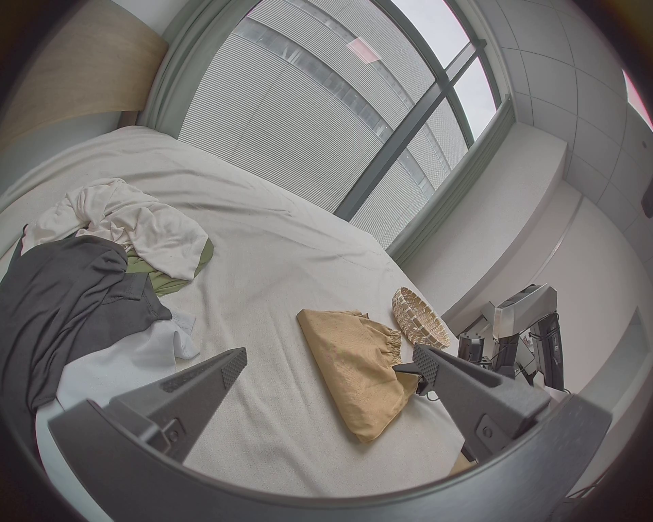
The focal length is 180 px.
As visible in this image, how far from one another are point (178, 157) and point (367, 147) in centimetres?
126.2

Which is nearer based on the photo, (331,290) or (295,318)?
(295,318)

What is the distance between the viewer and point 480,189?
1533 mm

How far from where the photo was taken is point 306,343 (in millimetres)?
305

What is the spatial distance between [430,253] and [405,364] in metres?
1.919

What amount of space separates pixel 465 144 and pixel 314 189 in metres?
1.719

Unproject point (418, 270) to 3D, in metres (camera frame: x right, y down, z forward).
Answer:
(1.096, 0.107, 1.942)

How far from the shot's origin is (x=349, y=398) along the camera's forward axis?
0.220 m

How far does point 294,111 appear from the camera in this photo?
35.31 inches

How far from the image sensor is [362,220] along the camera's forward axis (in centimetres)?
156.6

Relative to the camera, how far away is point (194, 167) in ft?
1.726

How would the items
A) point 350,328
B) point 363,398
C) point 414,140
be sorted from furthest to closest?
1. point 414,140
2. point 350,328
3. point 363,398

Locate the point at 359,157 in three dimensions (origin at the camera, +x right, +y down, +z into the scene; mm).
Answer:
(269, -831, 1268)

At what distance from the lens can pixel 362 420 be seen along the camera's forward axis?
0.197 meters

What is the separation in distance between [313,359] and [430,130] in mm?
1830

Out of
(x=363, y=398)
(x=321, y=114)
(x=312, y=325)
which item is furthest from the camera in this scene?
(x=321, y=114)

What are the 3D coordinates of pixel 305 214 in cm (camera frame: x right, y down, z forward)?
(-10.5, -24.5, 89.8)

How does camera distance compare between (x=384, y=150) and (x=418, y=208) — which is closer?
(x=384, y=150)

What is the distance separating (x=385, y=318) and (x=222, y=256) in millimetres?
494

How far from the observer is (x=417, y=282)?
1.928 metres

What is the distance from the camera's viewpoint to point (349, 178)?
136.9cm

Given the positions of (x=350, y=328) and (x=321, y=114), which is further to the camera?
(x=321, y=114)

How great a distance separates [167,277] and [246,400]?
0.211 metres
